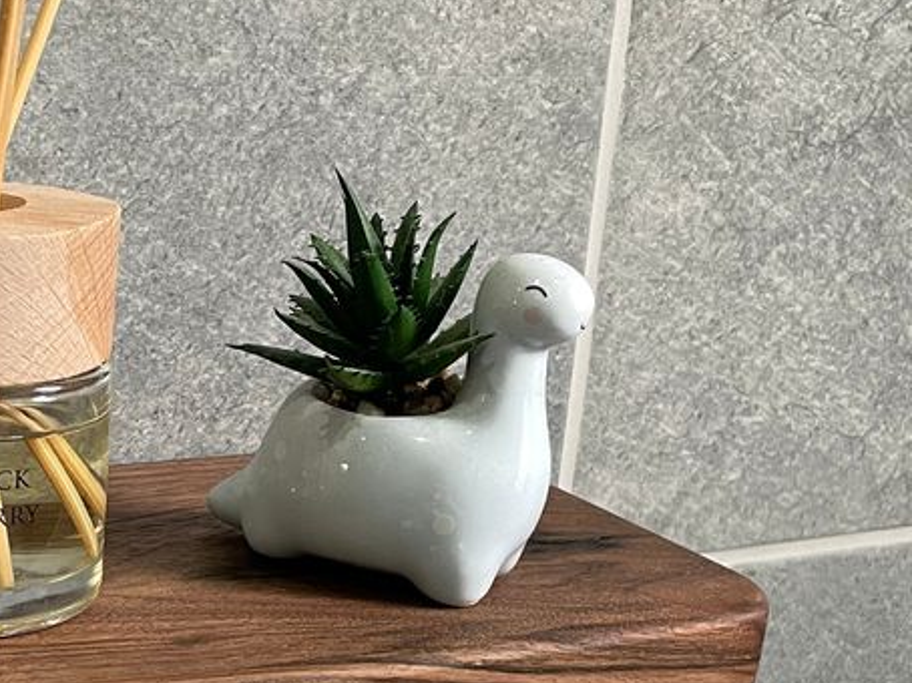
<question>the depth at the white ceramic planter at (x=424, y=463)? In metres, please. Return JSON.</question>
<answer>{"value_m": 0.562}</answer>
<question>How big is the white ceramic planter at (x=424, y=463) along its longest side? In metres, please. Return JSON.</question>
<answer>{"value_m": 0.076}</answer>
